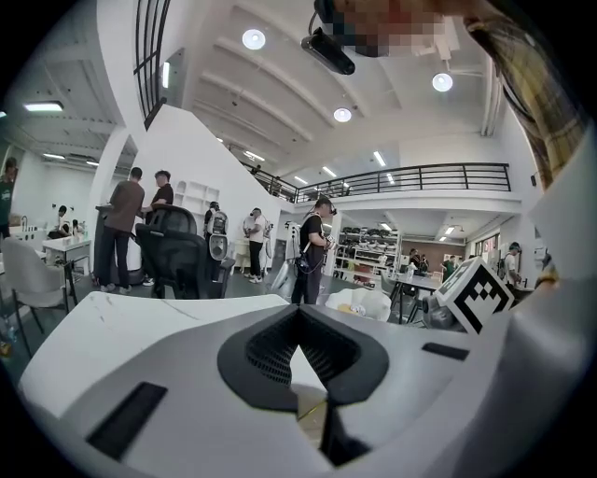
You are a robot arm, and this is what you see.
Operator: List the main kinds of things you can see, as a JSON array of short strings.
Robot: ["people", "office chair", "light-coloured chair", "tables", "shelves", "ceiling lights", "balcony railing", "black-and-white marker", "gripper"]
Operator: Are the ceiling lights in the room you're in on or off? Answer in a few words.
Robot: They are on.
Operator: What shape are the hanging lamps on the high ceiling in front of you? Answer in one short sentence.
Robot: The hanging lamps look round.
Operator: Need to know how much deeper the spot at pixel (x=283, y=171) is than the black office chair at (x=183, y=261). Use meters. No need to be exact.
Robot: 6.9 metres
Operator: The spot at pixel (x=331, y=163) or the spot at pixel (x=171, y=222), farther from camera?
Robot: the spot at pixel (x=331, y=163)
